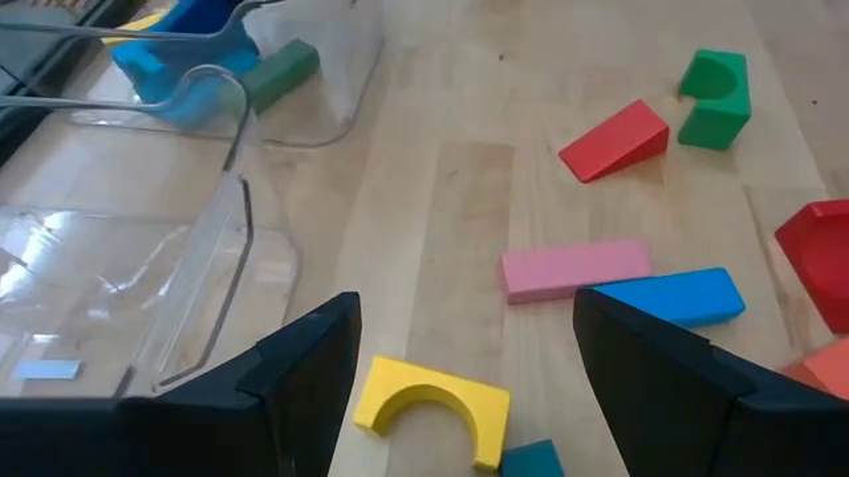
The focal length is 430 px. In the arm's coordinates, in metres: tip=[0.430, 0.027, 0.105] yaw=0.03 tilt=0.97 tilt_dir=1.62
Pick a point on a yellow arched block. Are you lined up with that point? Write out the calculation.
Yellow arched block: pixel (439, 376)
Going straight down, the gripper lands at: (459, 400)
Gap right in the picture: about -0.008 m
Gap up in the picture: about 0.009 m
Picture right, in the arm's axes = (cos(yaw), sin(yaw)) = (cos(0.03), sin(0.03)) = (1.000, 0.030)
Picture up, in the arm's axes = (-sin(yaw), cos(yaw)) = (-0.030, 1.000)
Move = gap right * picture right + gap up * picture up = -0.008 * (1.000, 0.030) + 0.009 * (-0.030, 1.000) = (-0.008, 0.009) m
Goal = tip + move = (0.430, 0.027) + (-0.008, 0.009) = (0.422, 0.036) m
Distance to move = sqrt((-0.008)^2 + 0.009^2) = 0.012 m
Lined up (within 0.02 m)? 0.012 < 0.02, so yes
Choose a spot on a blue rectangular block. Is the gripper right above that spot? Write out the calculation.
Blue rectangular block: pixel (670, 294)
Going straight down, the gripper lands at: (459, 400)
Gap right in the picture: about 0.105 m
Gap up in the picture: about 0.052 m
Picture right, in the arm's axes = (cos(yaw), sin(yaw)) = (cos(0.03), sin(0.03)) = (1.000, 0.030)
Picture up, in the arm's axes = (-sin(yaw), cos(yaw)) = (-0.030, 1.000)
Move = gap right * picture right + gap up * picture up = 0.105 * (1.000, 0.030) + 0.052 * (-0.030, 1.000) = (0.103, 0.055) m
Goal = tip + move = (0.430, 0.027) + (0.103, 0.055) = (0.533, 0.082) m
Distance to move = sqrt(0.103^2 + 0.055^2) = 0.117 m
Lined up (within 0.02 m)? 0.117 >= 0.02, so no
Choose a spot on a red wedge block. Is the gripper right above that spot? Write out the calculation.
Red wedge block: pixel (614, 139)
Going straight down, the gripper lands at: (459, 400)
Gap right in the picture: about 0.102 m
Gap up in the picture: about 0.155 m
Picture right, in the arm's axes = (cos(yaw), sin(yaw)) = (cos(0.03), sin(0.03)) = (1.000, 0.030)
Picture up, in the arm's axes = (-sin(yaw), cos(yaw)) = (-0.030, 1.000)
Move = gap right * picture right + gap up * picture up = 0.102 * (1.000, 0.030) + 0.155 * (-0.030, 1.000) = (0.097, 0.158) m
Goal = tip + move = (0.430, 0.027) + (0.097, 0.158) = (0.527, 0.185) m
Distance to move = sqrt(0.097^2 + 0.158^2) = 0.185 m
Lined up (within 0.02 m)? 0.185 >= 0.02, so no
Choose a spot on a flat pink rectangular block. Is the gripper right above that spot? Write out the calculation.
Flat pink rectangular block: pixel (572, 269)
Going straight down, the gripper lands at: (459, 400)
Gap right in the picture: about 0.060 m
Gap up in the picture: about 0.067 m
Picture right, in the arm's axes = (cos(yaw), sin(yaw)) = (cos(0.03), sin(0.03)) = (1.000, 0.030)
Picture up, in the arm's axes = (-sin(yaw), cos(yaw)) = (-0.030, 1.000)
Move = gap right * picture right + gap up * picture up = 0.060 * (1.000, 0.030) + 0.067 * (-0.030, 1.000) = (0.058, 0.069) m
Goal = tip + move = (0.430, 0.027) + (0.058, 0.069) = (0.488, 0.096) m
Distance to move = sqrt(0.058^2 + 0.069^2) = 0.090 m
Lined up (within 0.02 m)? 0.090 >= 0.02, so no
